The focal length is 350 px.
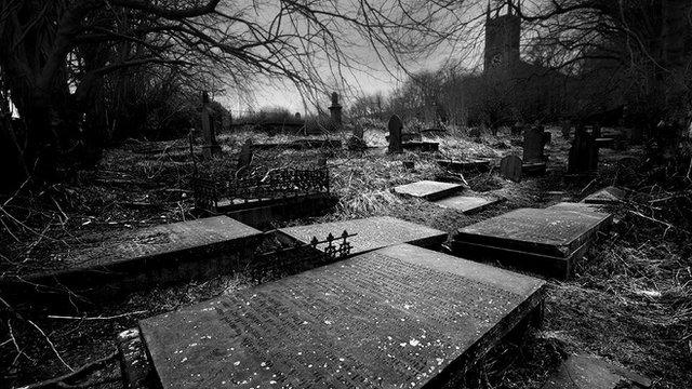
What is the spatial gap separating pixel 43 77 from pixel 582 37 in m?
16.0

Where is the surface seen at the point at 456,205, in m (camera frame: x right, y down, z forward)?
(2.00, 0.20, 6.24)

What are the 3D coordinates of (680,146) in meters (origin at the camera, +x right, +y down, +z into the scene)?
(4.99, -0.72, 5.17)

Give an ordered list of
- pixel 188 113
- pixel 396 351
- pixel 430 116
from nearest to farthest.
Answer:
pixel 396 351 < pixel 188 113 < pixel 430 116

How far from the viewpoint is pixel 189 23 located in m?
5.03

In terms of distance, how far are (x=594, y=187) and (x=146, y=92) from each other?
16349mm

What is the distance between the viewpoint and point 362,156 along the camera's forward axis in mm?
11047

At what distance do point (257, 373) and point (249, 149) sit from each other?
251 inches

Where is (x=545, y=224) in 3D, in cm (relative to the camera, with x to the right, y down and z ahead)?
(216, 32, 375)

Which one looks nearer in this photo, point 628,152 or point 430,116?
point 628,152

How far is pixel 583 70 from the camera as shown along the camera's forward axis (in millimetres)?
16844

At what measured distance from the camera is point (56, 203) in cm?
431

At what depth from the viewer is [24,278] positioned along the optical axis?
2449mm

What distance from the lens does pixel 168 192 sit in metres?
6.10

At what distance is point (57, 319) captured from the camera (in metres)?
2.63

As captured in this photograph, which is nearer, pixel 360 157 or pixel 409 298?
pixel 409 298

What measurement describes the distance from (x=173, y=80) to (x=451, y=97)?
21.4 meters

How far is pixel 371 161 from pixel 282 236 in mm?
6313

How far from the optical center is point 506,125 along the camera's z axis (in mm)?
30906

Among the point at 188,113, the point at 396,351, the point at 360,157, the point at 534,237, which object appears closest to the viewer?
the point at 396,351

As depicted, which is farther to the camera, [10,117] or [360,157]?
[360,157]

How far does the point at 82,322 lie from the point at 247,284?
1.25m

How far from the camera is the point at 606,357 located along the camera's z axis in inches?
84.9
